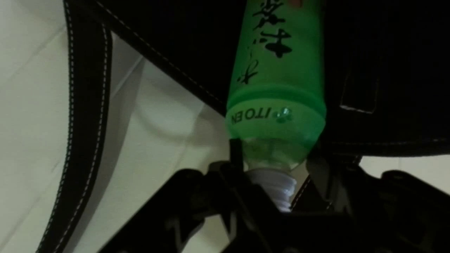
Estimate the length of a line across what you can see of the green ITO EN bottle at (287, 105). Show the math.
True span ≈ 6.1 cm
Edge pixels: (227, 105), (325, 105)
Apparent span = 325 − 227 = 98 px
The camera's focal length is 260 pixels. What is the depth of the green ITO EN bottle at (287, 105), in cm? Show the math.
Distance from the camera = focal length × true span ÷ apparent span = 260 × 6.1 ÷ 98 = 16.2 cm
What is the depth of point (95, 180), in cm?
20.0
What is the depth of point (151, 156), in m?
0.229
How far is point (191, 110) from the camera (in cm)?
25.0
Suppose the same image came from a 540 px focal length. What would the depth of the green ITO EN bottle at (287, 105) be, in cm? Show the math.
Distance from the camera = focal length × true span ÷ apparent span = 540 × 6.1 ÷ 98 = 33.6 cm
